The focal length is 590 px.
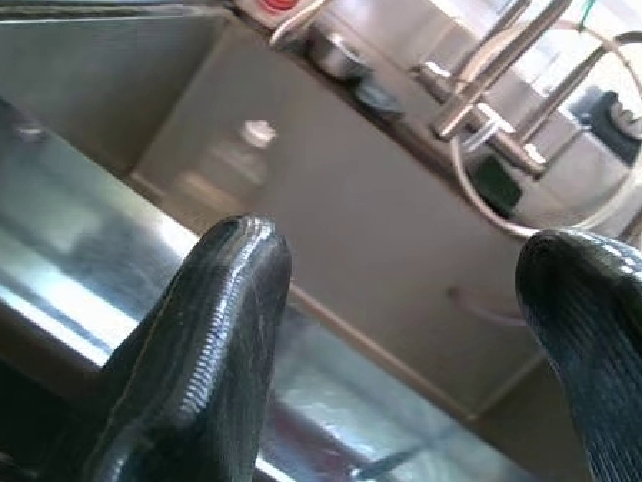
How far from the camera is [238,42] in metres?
0.580

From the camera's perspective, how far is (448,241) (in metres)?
0.627

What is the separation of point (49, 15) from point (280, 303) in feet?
0.907

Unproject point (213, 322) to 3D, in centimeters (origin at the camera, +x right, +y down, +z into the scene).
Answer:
(-1.2, 0.9, 6.7)

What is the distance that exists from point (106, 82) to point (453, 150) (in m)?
0.330

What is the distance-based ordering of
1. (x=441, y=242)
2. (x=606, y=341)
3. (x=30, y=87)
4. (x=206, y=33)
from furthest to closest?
(x=441, y=242)
(x=206, y=33)
(x=30, y=87)
(x=606, y=341)

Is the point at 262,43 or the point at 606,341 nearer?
the point at 606,341

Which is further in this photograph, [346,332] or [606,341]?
[346,332]

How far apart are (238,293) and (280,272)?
24 mm

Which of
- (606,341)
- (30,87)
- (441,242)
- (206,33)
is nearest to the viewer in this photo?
(606,341)

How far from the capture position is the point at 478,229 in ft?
2.025

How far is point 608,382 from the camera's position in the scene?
7.2 centimetres

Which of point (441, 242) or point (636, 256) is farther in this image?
point (441, 242)

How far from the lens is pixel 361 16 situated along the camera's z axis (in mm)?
608

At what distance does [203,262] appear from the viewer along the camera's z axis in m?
0.078

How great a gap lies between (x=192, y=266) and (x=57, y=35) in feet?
0.960

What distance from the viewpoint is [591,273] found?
7.7cm

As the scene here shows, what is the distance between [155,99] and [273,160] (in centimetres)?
13.9

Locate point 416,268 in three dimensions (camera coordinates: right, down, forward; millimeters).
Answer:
(108, 30, 645)

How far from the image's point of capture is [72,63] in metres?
0.350

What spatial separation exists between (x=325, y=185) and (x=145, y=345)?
563 mm

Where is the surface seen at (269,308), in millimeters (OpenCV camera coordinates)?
(-8, 10, 88)

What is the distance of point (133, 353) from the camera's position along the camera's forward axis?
0.065 metres
